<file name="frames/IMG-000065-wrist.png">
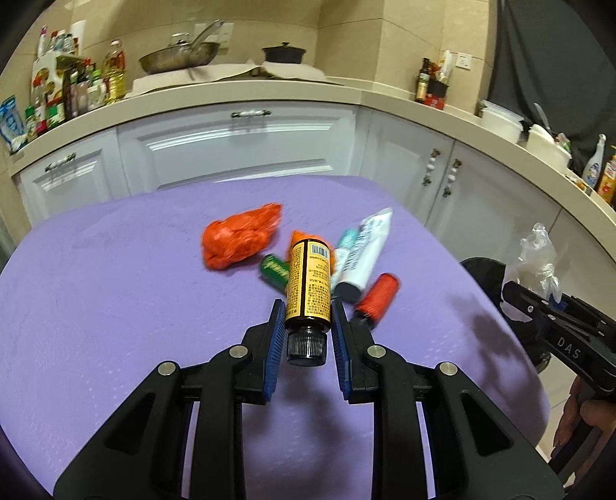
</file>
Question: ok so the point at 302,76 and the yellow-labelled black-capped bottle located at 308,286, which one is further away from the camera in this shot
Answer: The point at 302,76.

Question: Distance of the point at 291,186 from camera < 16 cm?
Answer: No.

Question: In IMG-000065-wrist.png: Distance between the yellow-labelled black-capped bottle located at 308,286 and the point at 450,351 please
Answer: 15.9 cm.

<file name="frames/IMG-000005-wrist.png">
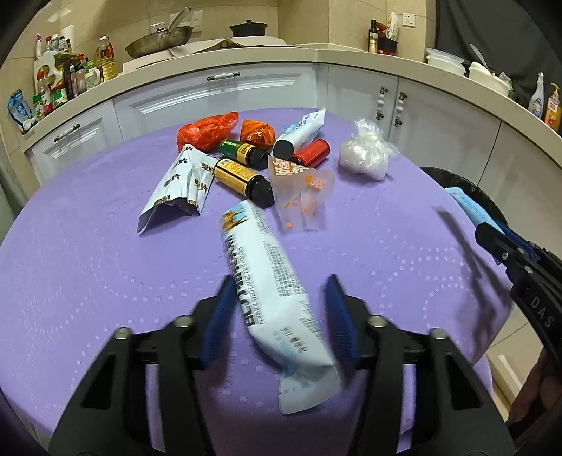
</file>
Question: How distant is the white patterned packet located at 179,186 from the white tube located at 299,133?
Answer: 14.1 cm.

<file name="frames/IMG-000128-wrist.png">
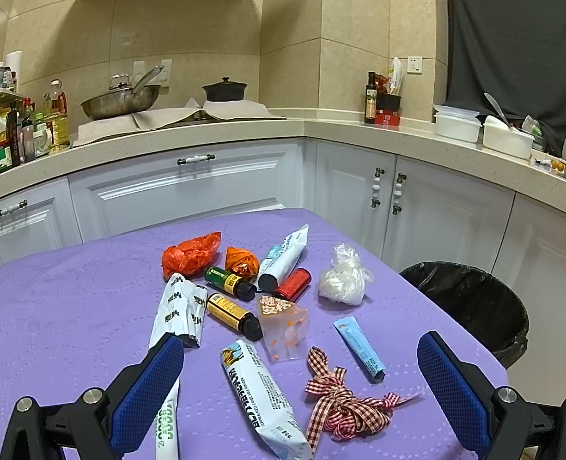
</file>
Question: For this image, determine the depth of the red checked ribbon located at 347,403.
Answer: 17.3 cm.

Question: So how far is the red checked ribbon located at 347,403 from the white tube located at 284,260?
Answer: 20.0 cm.

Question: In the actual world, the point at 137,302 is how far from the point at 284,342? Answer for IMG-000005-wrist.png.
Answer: 10.5 cm.

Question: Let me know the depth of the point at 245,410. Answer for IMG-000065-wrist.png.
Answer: 13.1 cm.

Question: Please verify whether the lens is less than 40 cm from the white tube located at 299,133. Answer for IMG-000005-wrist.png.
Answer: Yes.

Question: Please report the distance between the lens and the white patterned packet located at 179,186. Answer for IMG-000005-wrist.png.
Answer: 16.4 cm.

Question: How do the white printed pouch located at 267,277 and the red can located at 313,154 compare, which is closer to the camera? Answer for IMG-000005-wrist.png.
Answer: The white printed pouch.

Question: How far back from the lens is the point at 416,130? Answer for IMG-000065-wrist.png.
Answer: 59.7 cm.

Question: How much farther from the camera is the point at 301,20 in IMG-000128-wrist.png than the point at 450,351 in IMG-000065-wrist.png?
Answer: 84.6 cm.

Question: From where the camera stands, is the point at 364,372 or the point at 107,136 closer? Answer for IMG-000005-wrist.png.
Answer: The point at 364,372.

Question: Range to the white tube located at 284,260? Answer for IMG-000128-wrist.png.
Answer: 34.9 cm.

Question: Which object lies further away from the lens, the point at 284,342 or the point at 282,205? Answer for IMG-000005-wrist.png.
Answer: The point at 282,205.

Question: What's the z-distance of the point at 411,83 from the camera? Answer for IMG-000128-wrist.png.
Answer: 112.6 cm.

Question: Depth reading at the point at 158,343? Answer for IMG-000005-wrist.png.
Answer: 6.1 cm.

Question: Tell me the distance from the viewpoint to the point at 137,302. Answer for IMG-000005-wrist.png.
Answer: 11.4 cm.

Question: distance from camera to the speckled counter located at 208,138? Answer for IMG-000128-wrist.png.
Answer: 81.1 cm.

